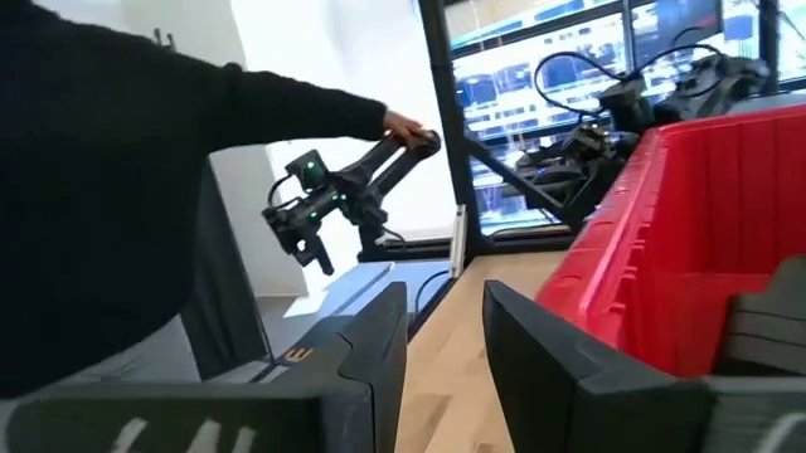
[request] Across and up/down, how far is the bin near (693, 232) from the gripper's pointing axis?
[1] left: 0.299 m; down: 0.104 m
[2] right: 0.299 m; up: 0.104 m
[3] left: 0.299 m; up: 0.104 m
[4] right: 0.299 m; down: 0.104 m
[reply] 4
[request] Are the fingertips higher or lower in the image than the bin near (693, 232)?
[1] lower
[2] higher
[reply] 1
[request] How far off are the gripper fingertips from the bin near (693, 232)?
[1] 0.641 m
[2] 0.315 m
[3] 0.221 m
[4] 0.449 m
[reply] 4
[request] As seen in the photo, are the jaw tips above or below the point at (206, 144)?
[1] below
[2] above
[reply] 1
